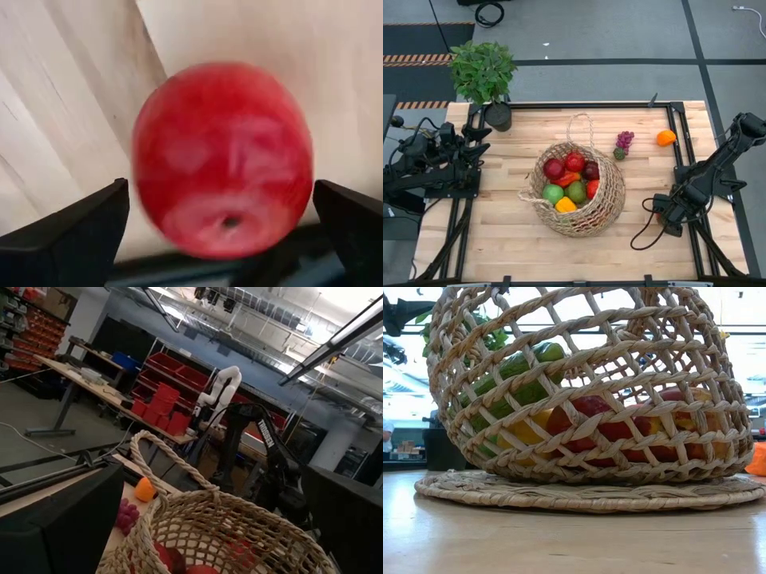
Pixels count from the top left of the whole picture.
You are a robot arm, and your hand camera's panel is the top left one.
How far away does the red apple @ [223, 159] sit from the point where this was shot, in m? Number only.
0.071

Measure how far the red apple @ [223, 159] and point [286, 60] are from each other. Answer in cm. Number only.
8.5

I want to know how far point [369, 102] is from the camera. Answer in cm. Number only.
13.3

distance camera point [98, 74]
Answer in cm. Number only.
14.6

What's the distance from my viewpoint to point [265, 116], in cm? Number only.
7.5

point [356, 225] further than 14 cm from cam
nope

